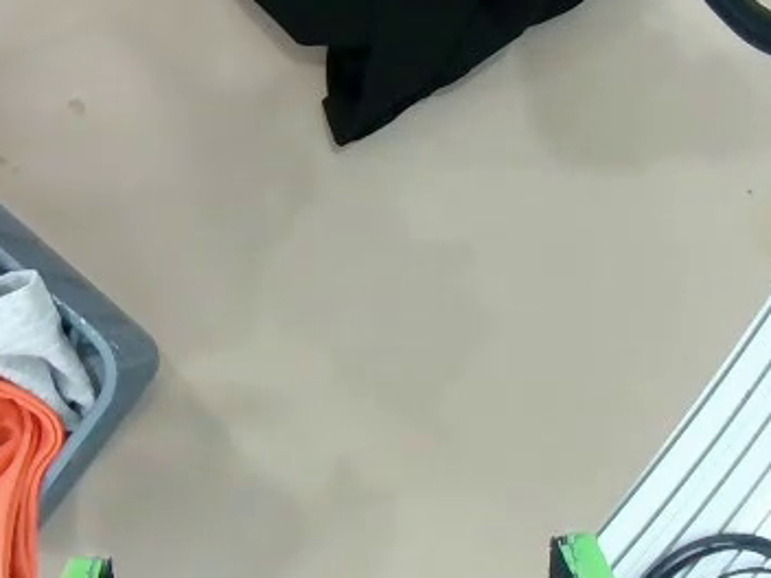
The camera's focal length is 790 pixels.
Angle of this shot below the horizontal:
87°
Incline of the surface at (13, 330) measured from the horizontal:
29°
